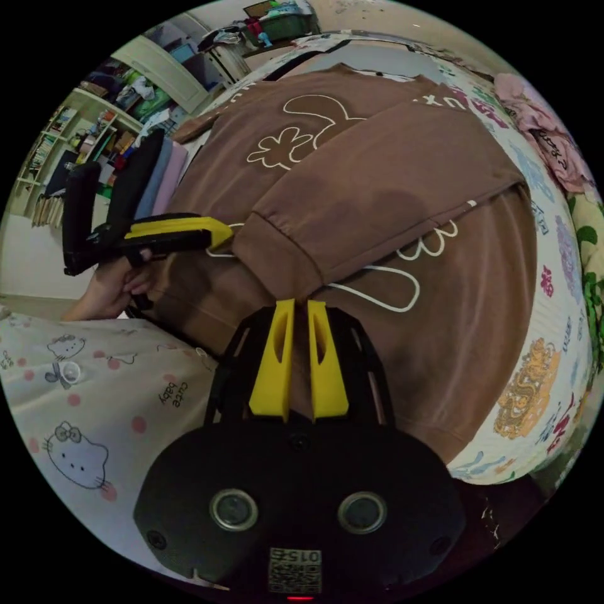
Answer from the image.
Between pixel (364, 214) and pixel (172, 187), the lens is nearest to pixel (364, 214).
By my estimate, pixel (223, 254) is 9 inches from the camera.
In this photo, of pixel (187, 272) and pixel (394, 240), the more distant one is pixel (187, 272).
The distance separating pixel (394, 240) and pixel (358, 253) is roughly 2 inches.
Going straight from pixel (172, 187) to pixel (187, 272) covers 12 inches.
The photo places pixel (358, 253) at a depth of 7 inches.
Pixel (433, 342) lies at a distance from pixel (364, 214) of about 6 inches.
